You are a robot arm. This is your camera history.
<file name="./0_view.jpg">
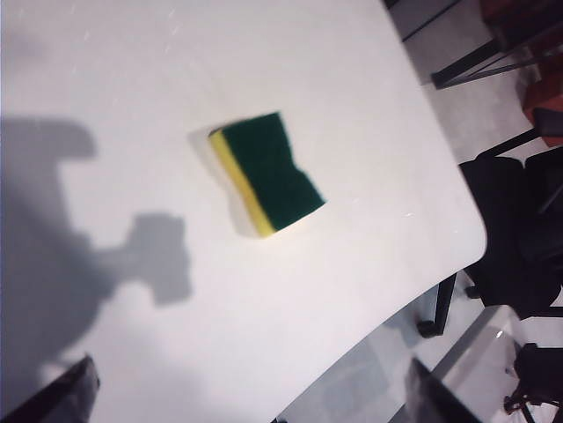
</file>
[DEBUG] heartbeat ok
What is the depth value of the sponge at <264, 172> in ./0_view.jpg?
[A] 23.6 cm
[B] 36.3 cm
[B] 36.3 cm

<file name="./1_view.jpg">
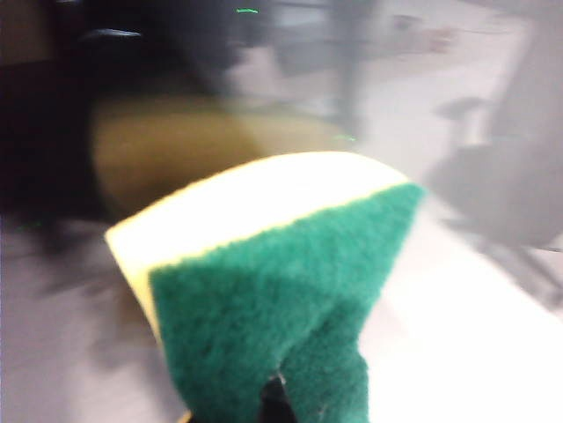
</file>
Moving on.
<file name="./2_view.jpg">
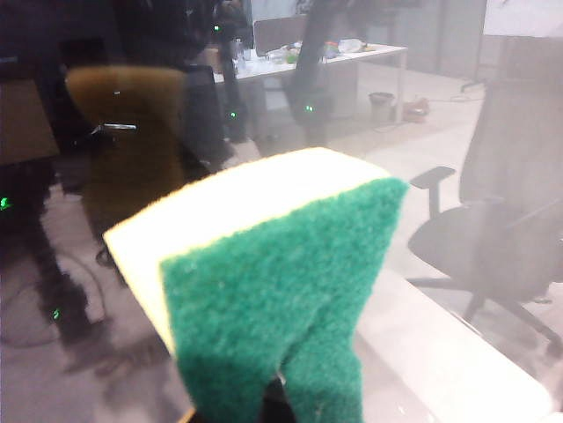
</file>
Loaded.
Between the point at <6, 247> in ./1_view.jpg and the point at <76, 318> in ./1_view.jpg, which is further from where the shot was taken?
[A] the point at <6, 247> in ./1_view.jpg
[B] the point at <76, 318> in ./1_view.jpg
[A] the point at <6, 247> in ./1_view.jpg

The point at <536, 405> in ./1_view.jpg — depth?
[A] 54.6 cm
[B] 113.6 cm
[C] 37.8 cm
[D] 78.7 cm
[A] 54.6 cm

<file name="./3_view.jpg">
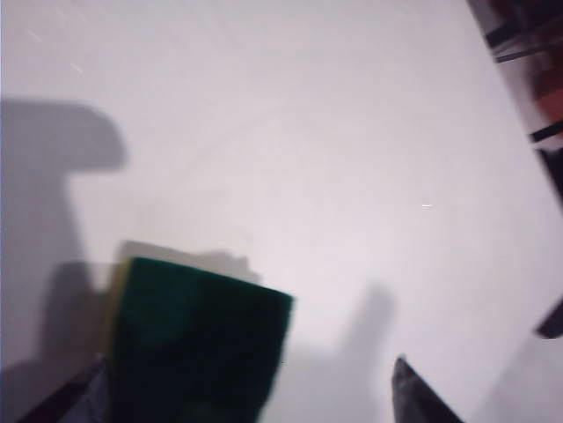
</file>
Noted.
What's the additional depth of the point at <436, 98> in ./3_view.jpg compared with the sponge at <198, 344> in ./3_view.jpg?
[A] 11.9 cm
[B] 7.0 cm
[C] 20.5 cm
[C] 20.5 cm

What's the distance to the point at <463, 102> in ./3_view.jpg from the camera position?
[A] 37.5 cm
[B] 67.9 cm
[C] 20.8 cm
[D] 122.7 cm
[A] 37.5 cm

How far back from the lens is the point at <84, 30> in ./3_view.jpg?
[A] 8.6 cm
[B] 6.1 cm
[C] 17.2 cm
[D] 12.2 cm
[C] 17.2 cm

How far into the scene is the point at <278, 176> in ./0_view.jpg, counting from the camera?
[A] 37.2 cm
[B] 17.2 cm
[A] 37.2 cm

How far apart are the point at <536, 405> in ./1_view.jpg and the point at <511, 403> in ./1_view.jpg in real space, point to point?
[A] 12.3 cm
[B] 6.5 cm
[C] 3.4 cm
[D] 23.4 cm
[C] 3.4 cm

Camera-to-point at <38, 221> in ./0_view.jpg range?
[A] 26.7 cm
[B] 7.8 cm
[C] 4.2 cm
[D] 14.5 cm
[A] 26.7 cm

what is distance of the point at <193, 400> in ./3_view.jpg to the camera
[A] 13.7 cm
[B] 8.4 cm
[A] 13.7 cm

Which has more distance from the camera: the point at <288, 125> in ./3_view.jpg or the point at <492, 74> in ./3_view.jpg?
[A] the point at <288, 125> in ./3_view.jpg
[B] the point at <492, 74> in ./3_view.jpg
[B] the point at <492, 74> in ./3_view.jpg

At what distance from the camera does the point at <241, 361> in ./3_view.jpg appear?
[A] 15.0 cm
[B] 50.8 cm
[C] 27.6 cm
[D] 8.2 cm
[A] 15.0 cm

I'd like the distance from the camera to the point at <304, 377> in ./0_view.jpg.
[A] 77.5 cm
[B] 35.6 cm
[B] 35.6 cm

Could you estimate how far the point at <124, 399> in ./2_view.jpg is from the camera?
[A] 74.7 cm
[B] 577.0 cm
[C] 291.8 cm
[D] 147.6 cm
[A] 74.7 cm

